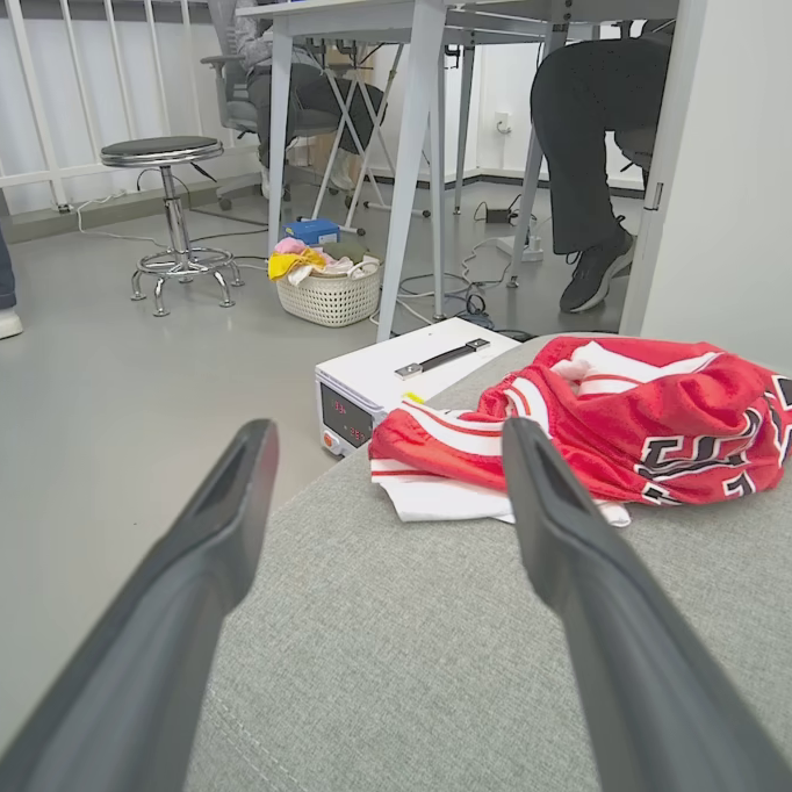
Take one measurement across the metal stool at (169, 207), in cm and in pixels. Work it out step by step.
Physical span ~ 41.6 cm
Opposite edges: (159, 138), (182, 283)
Span in pixels = sqrt((182 - 159)**2 + (283 - 138)**2) = 147 px
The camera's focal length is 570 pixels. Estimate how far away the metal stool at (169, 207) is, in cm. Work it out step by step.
Distance = focal length * physical span / span in pixels = 570 * 41.6 / 147 = 161.3 cm
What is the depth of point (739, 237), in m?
0.671
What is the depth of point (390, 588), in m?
0.298
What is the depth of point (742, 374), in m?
0.282
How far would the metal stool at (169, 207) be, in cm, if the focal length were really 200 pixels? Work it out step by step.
Distance = focal length * physical span / span in pixels = 200 * 41.6 / 147 = 56.6 cm
